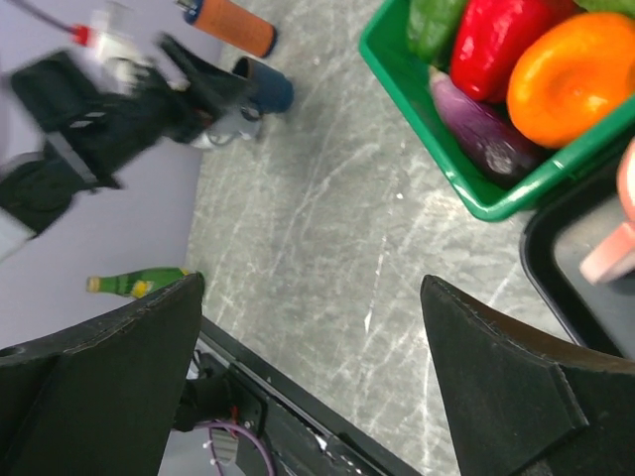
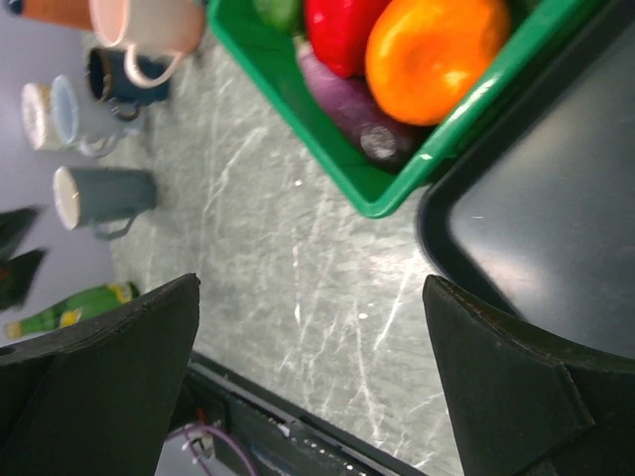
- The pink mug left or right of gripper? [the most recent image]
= left
